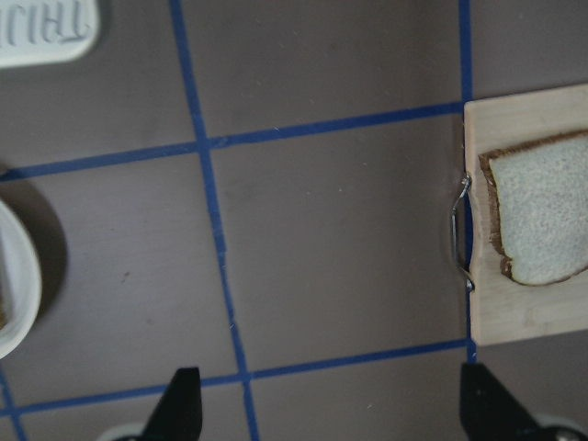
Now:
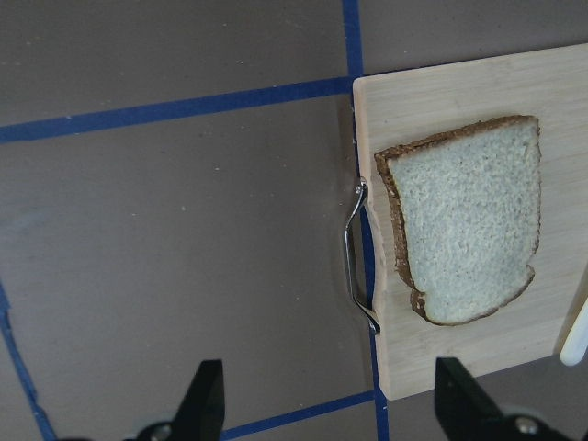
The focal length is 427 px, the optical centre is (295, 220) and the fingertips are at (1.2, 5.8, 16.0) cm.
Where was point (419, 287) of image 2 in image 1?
[508, 254]
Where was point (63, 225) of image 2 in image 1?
[266, 199]
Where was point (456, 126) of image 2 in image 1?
[541, 136]
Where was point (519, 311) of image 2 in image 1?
out of view
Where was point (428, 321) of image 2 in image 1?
[514, 281]
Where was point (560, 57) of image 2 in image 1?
out of view
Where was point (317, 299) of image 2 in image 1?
[428, 261]
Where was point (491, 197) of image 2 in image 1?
[567, 189]
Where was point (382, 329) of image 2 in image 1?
[476, 287]
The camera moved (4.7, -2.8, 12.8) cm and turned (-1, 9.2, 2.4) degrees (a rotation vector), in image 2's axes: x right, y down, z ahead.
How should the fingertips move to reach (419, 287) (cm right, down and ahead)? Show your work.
In image 1: (508, 254)
Lens distortion: small
Corrected for the turn = (508, 254) rotated by (1, -9.2, -2.4) degrees = (429, 238)
Parallax in y = 238 - 287 = -49 px
Pixels from centre = 238 - 220 = 18 px
Depth = (focal length * move down - pixels from centre * move ahead) / parallax = (427 * (-2.8) - 18 * 12.8) / (-49) = (-1195.6 - 230.4) / (-49) = -1426 / (-49) = 29.1 cm
Right of the camera = (x - centre x) * depth / focal length = (419 - 295) * 29.1 / 427 = 8.5 cm
Down from the camera = (y - centre y) * depth / focal length = (287 - 220) * 29.1 / 427 = 4.6 cm
Offset = (right, down, depth) - fingertips = (8.5, 4.6, 29.1) - (1.2, 5.8, 16.0) = (7.3, -1.2, 13.1) cm
Between the fingers? no
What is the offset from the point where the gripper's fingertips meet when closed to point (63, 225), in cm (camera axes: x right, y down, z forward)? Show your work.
In image 1: (266, 199)
Lens distortion: small
Corrected for the turn = (266, 199) rotated by (1, -9.2, -2.4) degrees = (195, 194)
Parallax in x = 195 - 63 = 132 px
Pixels from centre = 195 - 295 = -100 px
Depth = (focal length * move right - pixels from centre * move ahead) / parallax = (427 * 4.7 - (-100) * 12.8) / 132 = (2006.9 - (-1280)) / 132 = 3286.9 / 132 = 24.9 cm
Right of the camera = (x - centre x) * depth / focal length = (63 - 295) * 24.9 / 427 = -13.5 cm
Down from the camera = (y - centre y) * depth / focal length = (225 - 220) * 24.9 / 427 = 0.3 cm
Offset = (right, down, depth) - fingertips = (-13.5, 0.3, 24.9) - (1.2, 5.8, 16.0) = (-14.7, -5.5, 8.9) cm
Between the fingers? no
